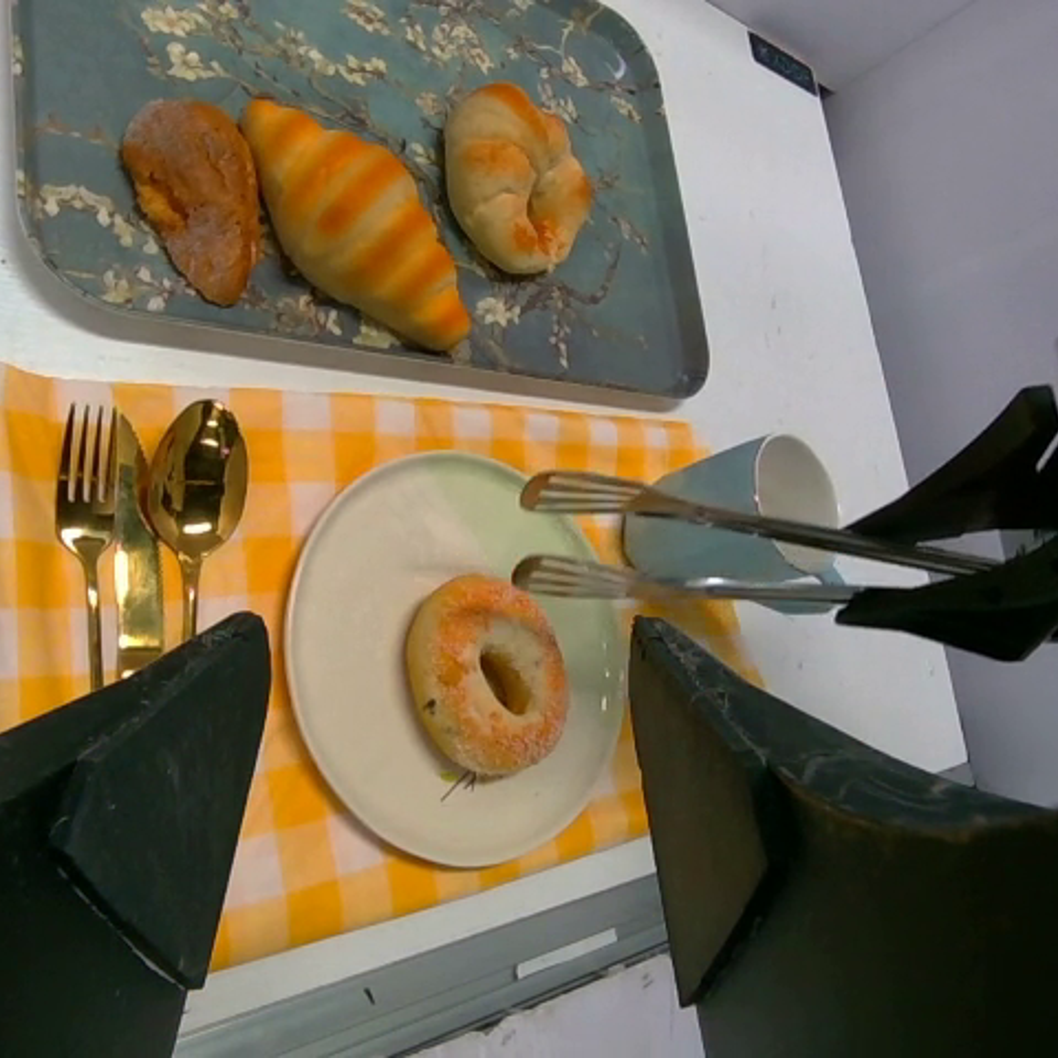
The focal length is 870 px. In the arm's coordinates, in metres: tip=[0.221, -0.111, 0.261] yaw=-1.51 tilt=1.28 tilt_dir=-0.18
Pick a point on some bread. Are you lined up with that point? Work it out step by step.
Bread: at (521, 192)
Spot straight below the gripper: (77, 731)
Error right in the image ≈ 0.190 m
Error up in the image ≈ 0.316 m
Image right, in the arm's axes = (cos(yaw), sin(yaw)) = (cos(-1.51), sin(-1.51)) = (0.061, -0.998)
Image up, in the arm's axes = (-sin(yaw), cos(yaw)) = (0.998, 0.061)
Move = error right * image right + error up * image up = 0.190 * (0.061, -0.998) + 0.316 * (0.998, 0.061) = (0.327, -0.170) m
New position = tip + move = (0.221, -0.111) + (0.327, -0.170) = (0.548, -0.281) m
Distance to move = sqrt(0.327^2 + (-0.170)^2) = 0.369 m
Lined up (within 0.02 m)? 0.369 >= 0.02, so no
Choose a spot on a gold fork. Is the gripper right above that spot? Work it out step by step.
Gold fork: at (84, 505)
Spot straight below the gripper: (77, 731)
Error right in the image ≈ -0.011 m
Error up in the image ≈ 0.089 m
Image right, in the arm's axes = (cos(yaw), sin(yaw)) = (cos(-1.51), sin(-1.51)) = (0.061, -0.998)
Image up, in the arm's axes = (-sin(yaw), cos(yaw)) = (0.998, 0.061)
Move = error right * image right + error up * image up = -0.011 * (0.061, -0.998) + 0.089 * (0.998, 0.061) = (0.088, 0.016) m
New position = tip + move = (0.221, -0.111) + (0.088, 0.016) = (0.309, -0.095) m
Distance to move = sqrt(0.088^2 + 0.016^2) = 0.089 m
Lined up (within 0.02 m)? 0.089 >= 0.02, so no
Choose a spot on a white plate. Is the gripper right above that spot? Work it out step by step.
White plate: at (428, 519)
Spot straight below the gripper: (77, 731)
Error right in the image ≈ 0.156 m
Error up in the image ≈ 0.118 m
Image right, in the arm's axes = (cos(yaw), sin(yaw)) = (cos(-1.51), sin(-1.51)) = (0.061, -0.998)
Image up, in the arm's axes = (-sin(yaw), cos(yaw)) = (0.998, 0.061)
Move = error right * image right + error up * image up = 0.156 * (0.061, -0.998) + 0.118 * (0.998, 0.061) = (0.127, -0.148) m
New position = tip + move = (0.221, -0.111) + (0.127, -0.148) = (0.348, -0.259) m
Distance to move = sqrt(0.127^2 + (-0.148)^2) = 0.195 m
Lined up (within 0.02 m)? 0.195 >= 0.02, so no
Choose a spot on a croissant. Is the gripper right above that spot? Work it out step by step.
Croissant: at (353, 225)
Spot straight below the gripper: (77, 731)
Error right in the image ≈ 0.081 m
Error up in the image ≈ 0.240 m
Image right, in the arm's axes = (cos(yaw), sin(yaw)) = (cos(-1.51), sin(-1.51)) = (0.061, -0.998)
Image up, in the arm's axes = (-sin(yaw), cos(yaw)) = (0.998, 0.061)
Move = error right * image right + error up * image up = 0.081 * (0.061, -0.998) + 0.240 * (0.998, 0.061) = (0.244, -0.066) m
New position = tip + move = (0.221, -0.111) + (0.244, -0.066) = (0.465, -0.177) m
Distance to move = sqrt(0.244^2 + (-0.066)^2) = 0.253 m
Lined up (within 0.02 m)? 0.253 >= 0.02, so no
